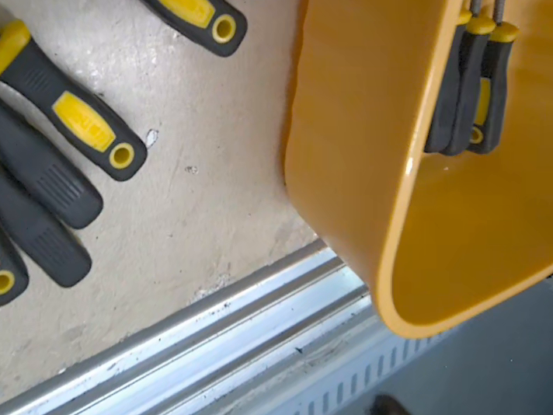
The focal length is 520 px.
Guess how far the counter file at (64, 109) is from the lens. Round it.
5 inches
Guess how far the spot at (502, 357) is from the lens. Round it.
18 inches
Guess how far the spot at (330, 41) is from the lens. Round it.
7 inches
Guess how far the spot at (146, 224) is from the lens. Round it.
8 inches
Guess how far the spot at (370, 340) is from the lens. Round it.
13 inches
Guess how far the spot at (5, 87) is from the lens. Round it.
5 inches
